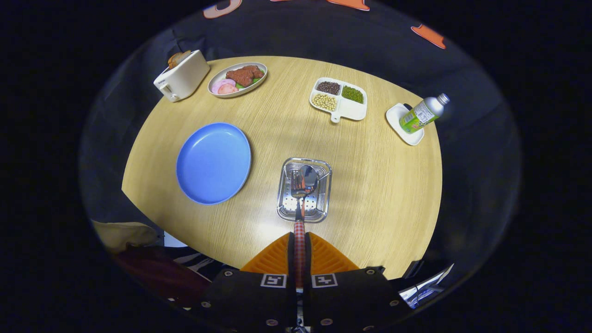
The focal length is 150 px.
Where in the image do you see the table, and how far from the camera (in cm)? (379,194), 31 cm
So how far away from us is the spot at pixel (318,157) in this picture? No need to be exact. Approximately 32 cm
